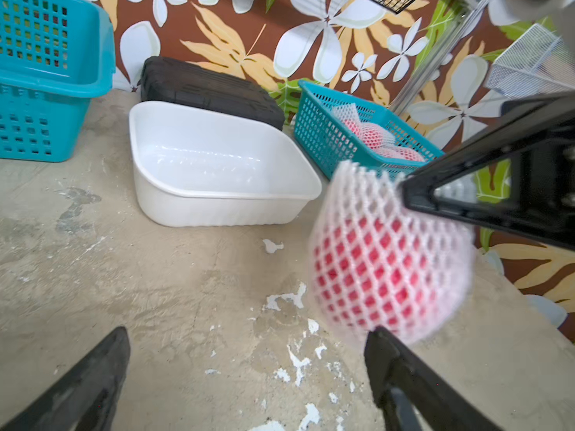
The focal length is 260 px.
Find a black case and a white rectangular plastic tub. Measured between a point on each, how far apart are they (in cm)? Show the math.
Black case: at (175, 81), depth ≈ 39.6 cm
White rectangular plastic tub: at (222, 170), depth ≈ 39.9 cm
Offset in the image plane ≈ 14.4 cm
Depth offset = 39.9 − 39.6 = 0.3 cm
Straight-line distance = √(offset in the image plane² + depth offset²) = √(14.4² + 0.3²) = 14.4 cm
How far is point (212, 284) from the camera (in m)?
0.266
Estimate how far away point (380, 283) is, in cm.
14.6
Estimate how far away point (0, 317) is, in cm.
18.3
